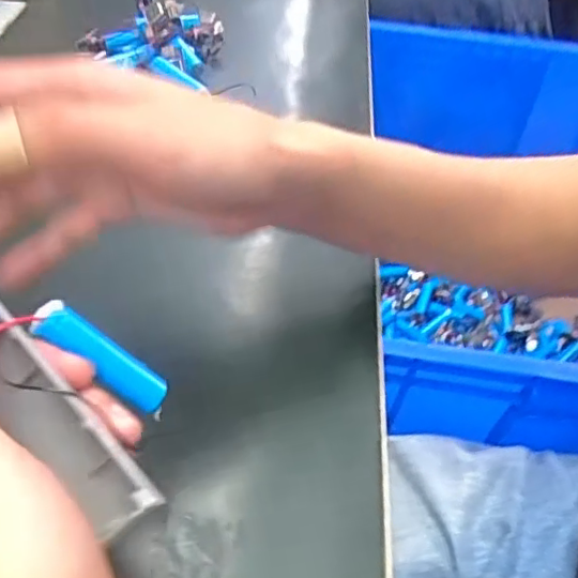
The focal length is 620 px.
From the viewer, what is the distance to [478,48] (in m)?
0.85

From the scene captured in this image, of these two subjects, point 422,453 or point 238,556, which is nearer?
point 238,556

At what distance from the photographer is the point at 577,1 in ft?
3.35

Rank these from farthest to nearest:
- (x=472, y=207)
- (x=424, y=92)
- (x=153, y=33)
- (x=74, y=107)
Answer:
(x=424, y=92) > (x=153, y=33) > (x=472, y=207) > (x=74, y=107)

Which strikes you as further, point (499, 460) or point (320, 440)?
point (499, 460)

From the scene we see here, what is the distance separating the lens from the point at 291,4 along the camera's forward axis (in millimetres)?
875

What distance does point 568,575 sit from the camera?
36.9cm

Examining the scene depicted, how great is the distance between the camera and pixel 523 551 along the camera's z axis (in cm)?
38.6

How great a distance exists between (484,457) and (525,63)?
60.3cm

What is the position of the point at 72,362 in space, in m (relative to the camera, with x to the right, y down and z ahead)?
(-0.068, 0.023, 0.186)

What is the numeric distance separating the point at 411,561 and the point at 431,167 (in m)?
0.24

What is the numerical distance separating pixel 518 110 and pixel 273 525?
0.68 metres

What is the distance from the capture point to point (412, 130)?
83.1cm

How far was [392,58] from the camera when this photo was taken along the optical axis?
82.5cm

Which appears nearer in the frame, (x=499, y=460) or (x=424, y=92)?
(x=499, y=460)

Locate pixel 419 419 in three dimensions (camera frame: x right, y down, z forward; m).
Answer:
(0.102, 0.106, 0.498)

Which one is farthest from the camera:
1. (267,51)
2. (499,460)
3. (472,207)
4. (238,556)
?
(267,51)

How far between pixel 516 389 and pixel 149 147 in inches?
14.92

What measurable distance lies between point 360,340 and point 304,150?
0.504ft

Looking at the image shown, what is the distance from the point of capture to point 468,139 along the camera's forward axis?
84.4cm

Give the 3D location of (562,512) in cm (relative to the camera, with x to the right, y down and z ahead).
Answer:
(17.5, 14.6, 40.7)

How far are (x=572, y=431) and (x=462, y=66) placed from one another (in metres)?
0.53

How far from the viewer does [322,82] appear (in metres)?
0.78
